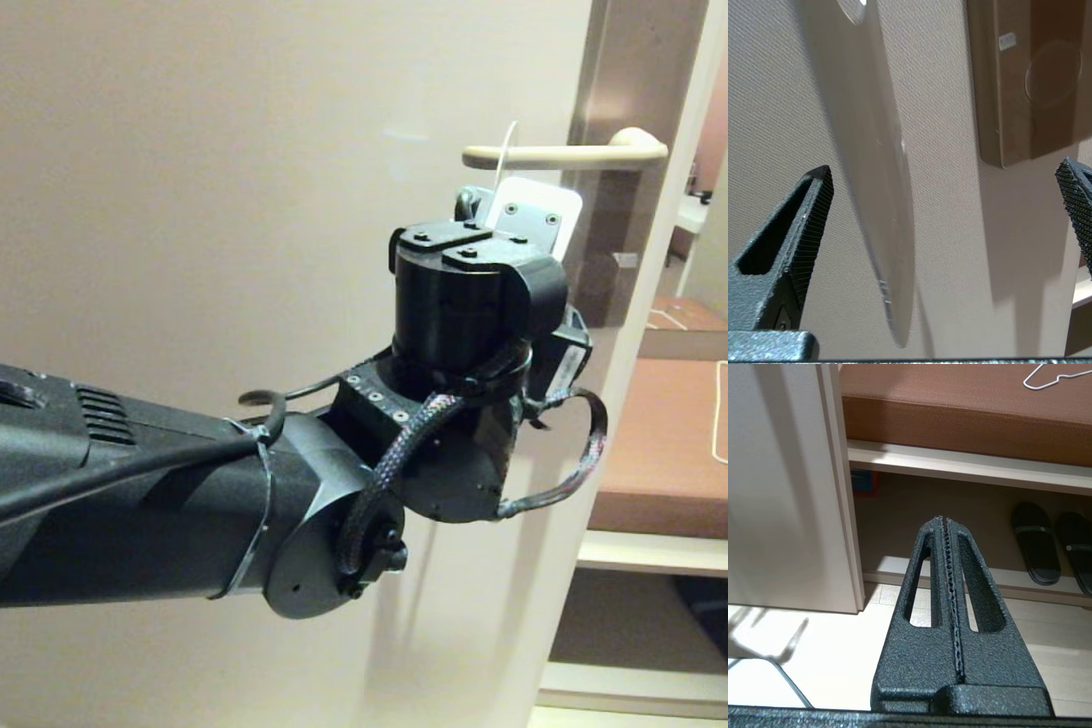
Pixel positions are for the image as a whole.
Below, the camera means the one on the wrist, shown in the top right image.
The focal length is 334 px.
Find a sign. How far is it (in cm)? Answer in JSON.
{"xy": [889, 213], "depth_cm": 22.0}
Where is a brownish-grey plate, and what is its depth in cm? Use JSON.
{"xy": [1038, 81], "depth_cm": 17.4}
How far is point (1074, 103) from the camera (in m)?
0.19
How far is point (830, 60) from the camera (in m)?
0.16
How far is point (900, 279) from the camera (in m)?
0.26
